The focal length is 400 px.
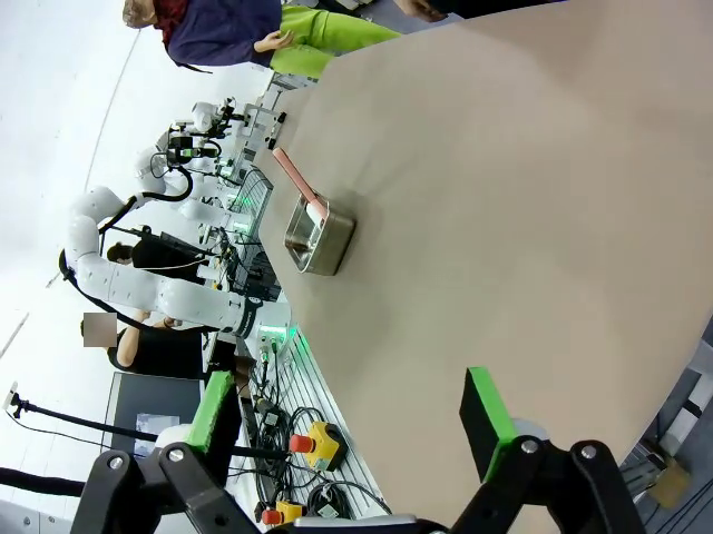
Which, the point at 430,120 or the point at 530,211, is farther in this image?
the point at 430,120

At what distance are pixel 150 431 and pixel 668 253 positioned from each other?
145.0cm

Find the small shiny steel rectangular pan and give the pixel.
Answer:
(319, 236)

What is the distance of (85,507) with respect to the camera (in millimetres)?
68

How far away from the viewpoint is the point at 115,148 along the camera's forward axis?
390.2 cm

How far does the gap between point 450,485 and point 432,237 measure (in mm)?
278

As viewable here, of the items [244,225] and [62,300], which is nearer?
[244,225]

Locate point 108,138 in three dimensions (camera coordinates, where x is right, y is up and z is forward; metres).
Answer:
(-2.840, 1.550, 3.826)

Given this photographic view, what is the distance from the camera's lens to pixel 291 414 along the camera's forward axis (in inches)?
40.88

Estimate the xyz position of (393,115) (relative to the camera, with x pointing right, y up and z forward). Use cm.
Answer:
(6.1, 26.8, 64.5)

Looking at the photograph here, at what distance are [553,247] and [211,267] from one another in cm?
270.9

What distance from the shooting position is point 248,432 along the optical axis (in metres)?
1.214

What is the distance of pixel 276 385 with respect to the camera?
1140 mm

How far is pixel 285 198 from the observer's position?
1074mm

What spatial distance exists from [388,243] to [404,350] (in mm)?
166

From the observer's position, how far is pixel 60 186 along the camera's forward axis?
12.191 ft

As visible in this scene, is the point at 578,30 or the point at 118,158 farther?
the point at 118,158

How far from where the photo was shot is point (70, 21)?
307.5 centimetres
